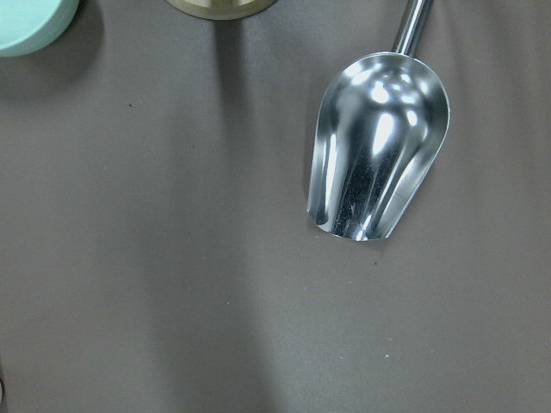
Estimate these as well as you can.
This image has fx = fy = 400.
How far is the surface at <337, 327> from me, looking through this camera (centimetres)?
34.1 cm from the camera.

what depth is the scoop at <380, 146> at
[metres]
About 0.315 m from the camera.

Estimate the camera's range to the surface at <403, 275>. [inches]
Looks like 13.4 in.

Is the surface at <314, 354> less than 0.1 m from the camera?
No

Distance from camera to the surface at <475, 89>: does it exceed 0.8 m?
No

